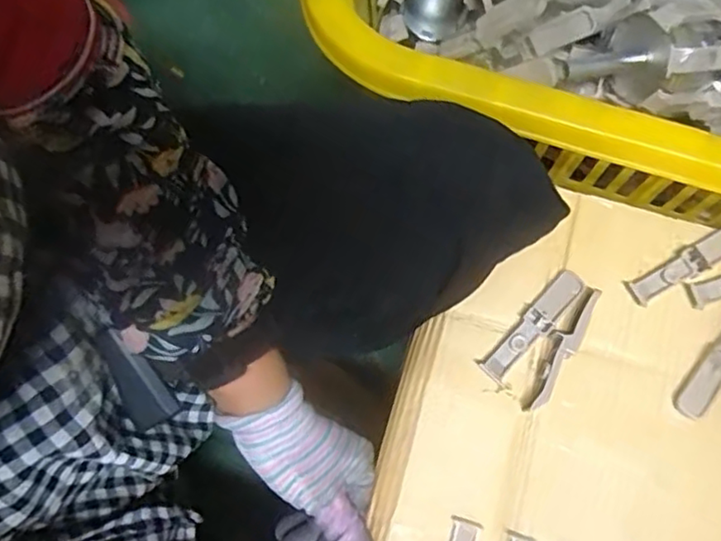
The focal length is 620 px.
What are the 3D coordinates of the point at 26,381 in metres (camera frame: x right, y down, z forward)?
(-0.181, 0.060, 0.346)

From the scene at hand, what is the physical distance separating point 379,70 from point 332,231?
13.53 inches

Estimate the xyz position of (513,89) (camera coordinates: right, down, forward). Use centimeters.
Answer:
(9.2, -10.8, 36.9)

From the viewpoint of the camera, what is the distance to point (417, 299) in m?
0.689

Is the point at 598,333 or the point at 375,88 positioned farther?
the point at 598,333

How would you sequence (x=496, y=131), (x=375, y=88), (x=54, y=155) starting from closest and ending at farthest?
(x=54, y=155) < (x=375, y=88) < (x=496, y=131)

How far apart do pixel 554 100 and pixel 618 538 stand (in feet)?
0.933

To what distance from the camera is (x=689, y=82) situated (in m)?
0.417

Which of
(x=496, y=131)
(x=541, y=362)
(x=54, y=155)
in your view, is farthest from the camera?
(x=496, y=131)

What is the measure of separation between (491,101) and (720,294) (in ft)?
0.743

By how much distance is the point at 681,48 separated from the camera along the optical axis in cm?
39.0

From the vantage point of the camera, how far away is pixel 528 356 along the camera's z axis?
428mm

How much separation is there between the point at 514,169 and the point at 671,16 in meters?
0.265

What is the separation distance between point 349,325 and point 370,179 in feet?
0.546

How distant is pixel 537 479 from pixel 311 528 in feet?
0.505

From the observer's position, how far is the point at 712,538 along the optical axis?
39.9cm

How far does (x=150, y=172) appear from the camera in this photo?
0.334m

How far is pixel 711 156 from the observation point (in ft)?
1.174

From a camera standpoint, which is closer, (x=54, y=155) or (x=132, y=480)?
(x=54, y=155)

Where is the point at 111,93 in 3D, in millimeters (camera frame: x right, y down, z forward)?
(-120, -86, 308)

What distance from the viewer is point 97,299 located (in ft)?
1.202

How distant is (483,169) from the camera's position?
2.201ft

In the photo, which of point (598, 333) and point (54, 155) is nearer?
point (54, 155)
